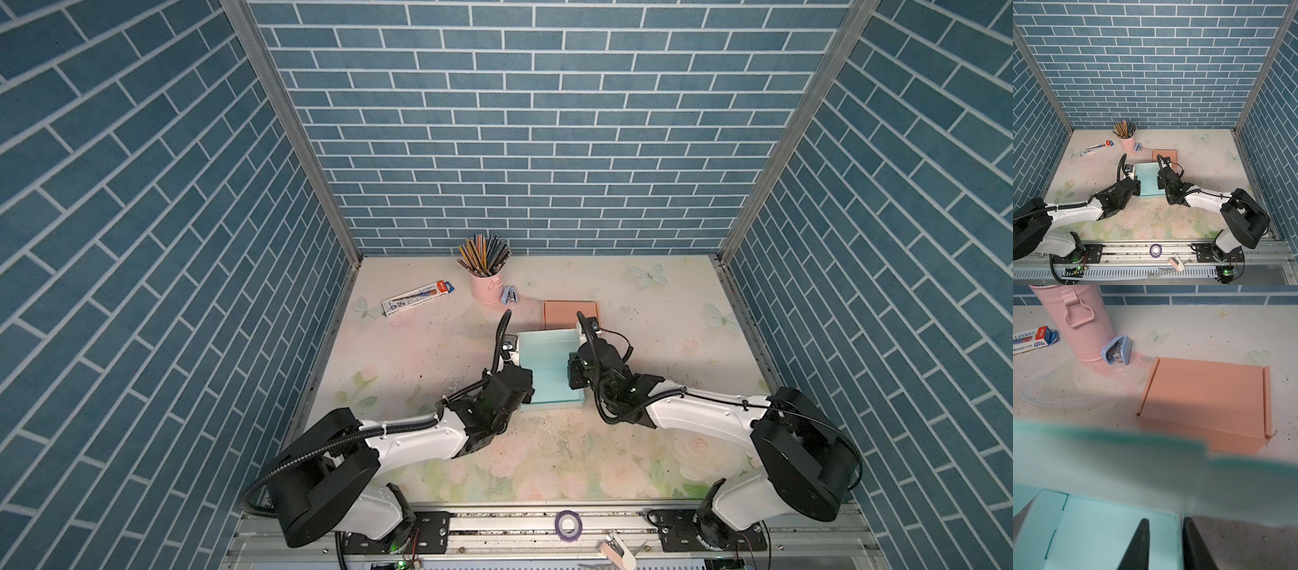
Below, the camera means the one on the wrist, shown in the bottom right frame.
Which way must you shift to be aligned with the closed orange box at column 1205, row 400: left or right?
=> right
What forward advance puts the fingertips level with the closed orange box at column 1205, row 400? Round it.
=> about 13cm
